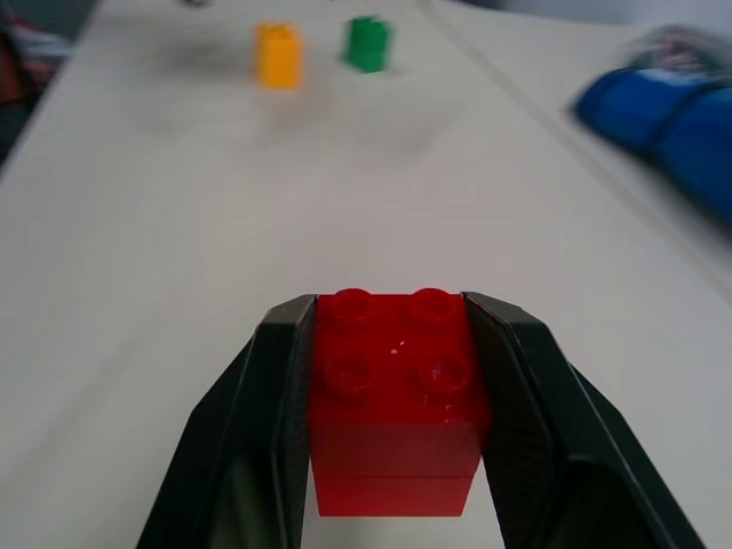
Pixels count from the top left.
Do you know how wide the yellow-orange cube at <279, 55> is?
0.034 m
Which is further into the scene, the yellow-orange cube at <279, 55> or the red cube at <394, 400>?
The yellow-orange cube
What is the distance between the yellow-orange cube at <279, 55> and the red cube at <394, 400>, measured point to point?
0.322 m
